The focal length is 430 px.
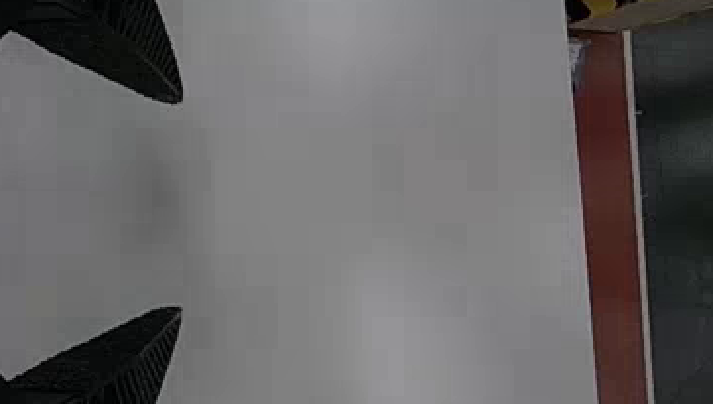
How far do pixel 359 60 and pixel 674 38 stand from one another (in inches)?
148.44

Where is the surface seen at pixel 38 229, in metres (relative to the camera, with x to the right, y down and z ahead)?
(-0.143, 0.012, 0.187)

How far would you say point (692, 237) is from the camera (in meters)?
3.353

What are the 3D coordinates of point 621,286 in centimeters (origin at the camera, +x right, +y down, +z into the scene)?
(157.7, 50.5, 254.5)

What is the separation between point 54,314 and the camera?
7.52 inches

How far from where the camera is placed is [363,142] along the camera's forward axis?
0.300m

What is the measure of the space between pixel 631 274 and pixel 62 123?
10.099 ft

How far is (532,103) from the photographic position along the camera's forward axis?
1.409 ft

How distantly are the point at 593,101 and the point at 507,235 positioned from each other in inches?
90.40

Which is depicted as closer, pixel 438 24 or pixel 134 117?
pixel 134 117

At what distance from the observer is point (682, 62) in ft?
10.477

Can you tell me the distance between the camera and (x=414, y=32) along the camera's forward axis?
329 mm

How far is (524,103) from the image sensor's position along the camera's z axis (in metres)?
0.421

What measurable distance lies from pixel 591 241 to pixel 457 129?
7.491ft

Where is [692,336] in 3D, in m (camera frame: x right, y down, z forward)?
(2.633, 1.052, 3.350)

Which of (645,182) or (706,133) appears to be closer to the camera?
(645,182)

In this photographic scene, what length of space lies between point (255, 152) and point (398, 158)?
115 millimetres

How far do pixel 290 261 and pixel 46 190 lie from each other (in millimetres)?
132

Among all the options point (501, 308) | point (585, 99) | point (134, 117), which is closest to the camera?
point (134, 117)

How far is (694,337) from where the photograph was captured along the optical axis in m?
3.373

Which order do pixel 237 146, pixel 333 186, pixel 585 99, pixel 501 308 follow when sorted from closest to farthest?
pixel 237 146
pixel 333 186
pixel 501 308
pixel 585 99

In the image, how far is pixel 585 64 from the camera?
7.411 ft

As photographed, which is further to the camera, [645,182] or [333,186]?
[645,182]
